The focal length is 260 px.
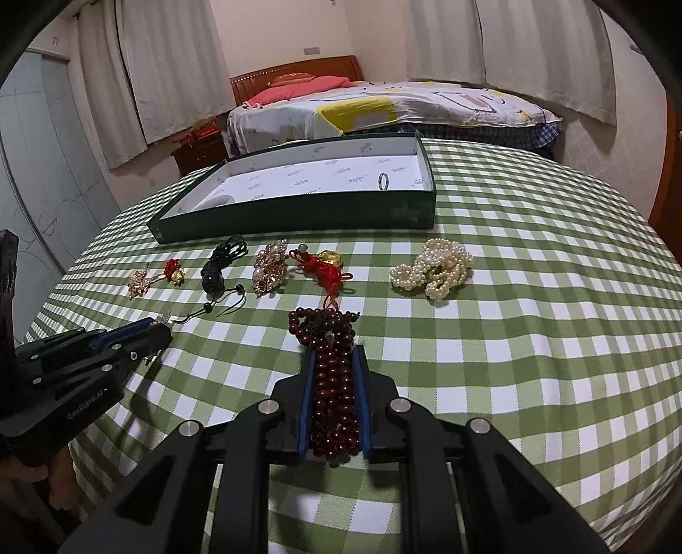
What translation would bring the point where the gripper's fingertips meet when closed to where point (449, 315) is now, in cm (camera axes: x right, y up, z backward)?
(6.7, 2.3, -1.2)

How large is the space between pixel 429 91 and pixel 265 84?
1.89 m

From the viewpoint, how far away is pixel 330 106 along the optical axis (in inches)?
20.55

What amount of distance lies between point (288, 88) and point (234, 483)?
2400 mm

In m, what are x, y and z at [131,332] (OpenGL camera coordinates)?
(-0.141, -0.028, -0.143)

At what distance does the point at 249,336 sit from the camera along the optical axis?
15.7 cm

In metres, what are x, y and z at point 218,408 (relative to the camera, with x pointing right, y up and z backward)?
(-0.062, -0.064, -0.124)

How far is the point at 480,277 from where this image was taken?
0.16 meters

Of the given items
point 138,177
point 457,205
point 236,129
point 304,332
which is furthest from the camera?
point 138,177

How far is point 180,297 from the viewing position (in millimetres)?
199

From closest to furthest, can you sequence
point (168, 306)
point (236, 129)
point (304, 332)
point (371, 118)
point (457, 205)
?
point (304, 332) → point (168, 306) → point (457, 205) → point (371, 118) → point (236, 129)

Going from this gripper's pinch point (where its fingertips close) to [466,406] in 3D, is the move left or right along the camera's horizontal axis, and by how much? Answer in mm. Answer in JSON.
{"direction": "right", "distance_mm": 62}

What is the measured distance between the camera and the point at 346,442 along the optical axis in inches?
3.70

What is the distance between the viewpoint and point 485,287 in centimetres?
15.0

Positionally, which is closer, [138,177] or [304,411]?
[304,411]

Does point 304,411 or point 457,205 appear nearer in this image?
point 304,411

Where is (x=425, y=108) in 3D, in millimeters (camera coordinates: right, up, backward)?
(271, 534, -586)

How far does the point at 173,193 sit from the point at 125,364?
1.656ft

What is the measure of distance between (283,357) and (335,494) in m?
0.08

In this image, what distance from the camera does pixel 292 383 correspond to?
90 mm

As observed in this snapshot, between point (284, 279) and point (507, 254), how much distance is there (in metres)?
0.17

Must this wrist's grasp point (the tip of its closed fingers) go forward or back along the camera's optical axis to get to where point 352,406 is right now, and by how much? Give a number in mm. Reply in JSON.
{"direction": "back", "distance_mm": 31}

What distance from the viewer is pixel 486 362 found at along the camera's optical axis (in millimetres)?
115

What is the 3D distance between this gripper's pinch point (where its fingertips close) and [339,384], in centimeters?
2.5

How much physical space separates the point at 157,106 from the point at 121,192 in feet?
3.07

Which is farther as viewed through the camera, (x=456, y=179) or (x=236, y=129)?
(x=236, y=129)

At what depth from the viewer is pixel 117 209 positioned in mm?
1834
